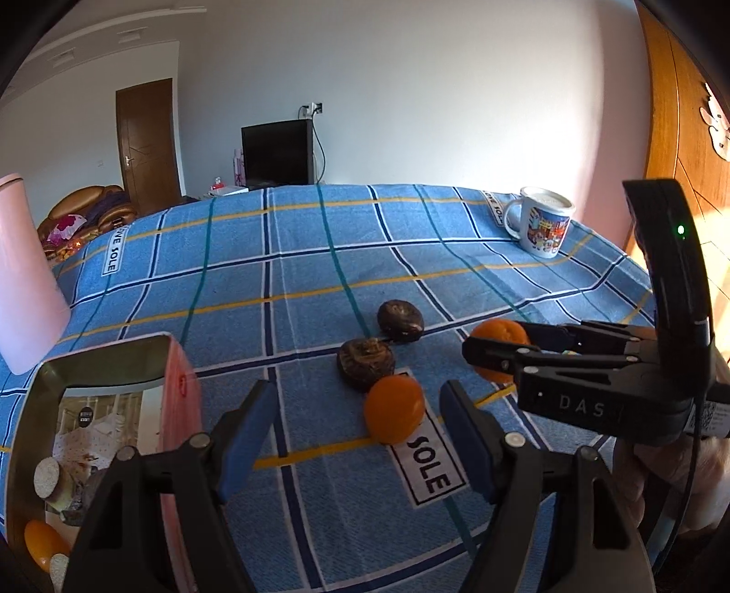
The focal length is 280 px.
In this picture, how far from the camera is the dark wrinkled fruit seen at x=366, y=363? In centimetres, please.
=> The dark wrinkled fruit seen at x=366, y=363 has a depth from the camera of 17.4 cm.
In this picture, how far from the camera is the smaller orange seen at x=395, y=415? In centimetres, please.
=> The smaller orange seen at x=395, y=415 has a depth from the camera of 14.0 cm.
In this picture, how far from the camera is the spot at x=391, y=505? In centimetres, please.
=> The spot at x=391, y=505 has a depth from the camera of 11.8 cm.
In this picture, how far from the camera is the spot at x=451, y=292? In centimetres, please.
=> The spot at x=451, y=292 has a depth from the camera of 27.7 cm.
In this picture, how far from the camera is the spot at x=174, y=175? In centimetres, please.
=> The spot at x=174, y=175 has a depth from the camera of 315.8 cm.
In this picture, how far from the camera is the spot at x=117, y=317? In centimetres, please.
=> The spot at x=117, y=317 has a depth from the camera of 22.1 cm.
